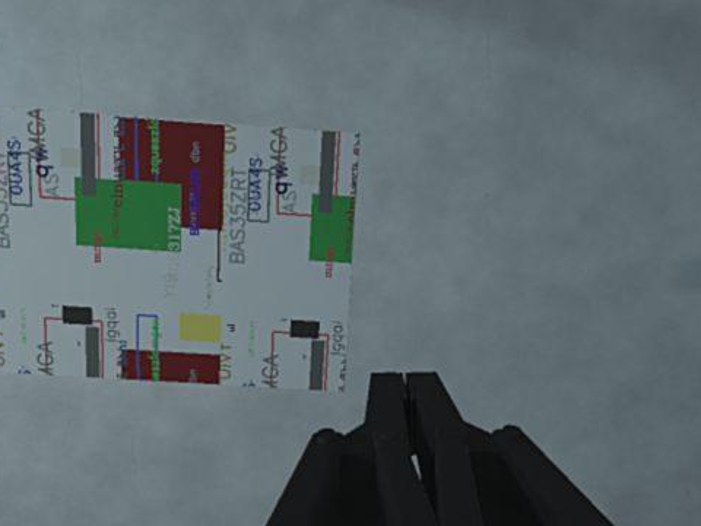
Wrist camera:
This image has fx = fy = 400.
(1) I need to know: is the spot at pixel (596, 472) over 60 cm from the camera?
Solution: no
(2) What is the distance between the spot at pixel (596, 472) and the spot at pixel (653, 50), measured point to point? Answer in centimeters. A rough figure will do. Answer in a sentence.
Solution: Measured in 3D, the distance from the spot at pixel (596, 472) to the spot at pixel (653, 50) is 35 cm.
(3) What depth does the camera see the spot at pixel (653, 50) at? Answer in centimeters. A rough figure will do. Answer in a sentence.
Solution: The spot at pixel (653, 50) has a depth from the camera of 29 cm.
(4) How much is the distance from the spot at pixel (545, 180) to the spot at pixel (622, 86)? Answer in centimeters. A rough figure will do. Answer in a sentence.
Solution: The actual distance between the spot at pixel (545, 180) and the spot at pixel (622, 86) is close to 9 cm.
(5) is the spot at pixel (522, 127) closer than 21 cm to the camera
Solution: no
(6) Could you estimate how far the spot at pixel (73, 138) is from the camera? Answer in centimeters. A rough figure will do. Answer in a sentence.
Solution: From where the picture was taken, the spot at pixel (73, 138) is about 32 cm away.
